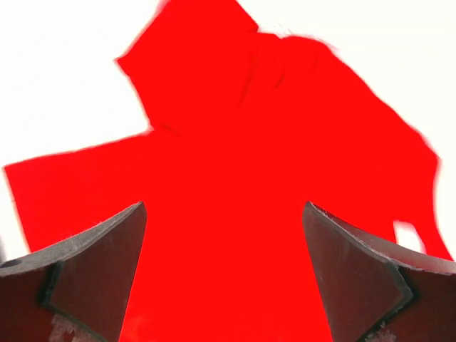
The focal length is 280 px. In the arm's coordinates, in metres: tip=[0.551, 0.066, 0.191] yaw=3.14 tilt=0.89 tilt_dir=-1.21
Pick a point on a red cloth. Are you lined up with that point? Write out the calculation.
Red cloth: at (268, 126)
Where the gripper would land if lowered vertically: (287, 183)
Gap right in the picture ≈ -0.020 m
Gap up in the picture ≈ 0.062 m
Picture right, in the arm's axes = (cos(yaw), sin(yaw)) = (cos(3.14), sin(3.14)) = (-1.000, 0.002)
Picture up, in the arm's axes = (-sin(yaw), cos(yaw)) = (-0.002, -1.000)
Move = gap right × picture right + gap up × picture up = -0.020 × (-1.000, 0.002) + 0.062 × (-0.002, -1.000) = (0.020, -0.062) m
New position = tip + move = (0.551, 0.066) + (0.020, -0.062) = (0.571, 0.004) m
Length of the move = √(0.020² + (-0.062)²) = 0.065 m
Lined up (within 0.02 m)? 0.065 ≥ 0.02, so no
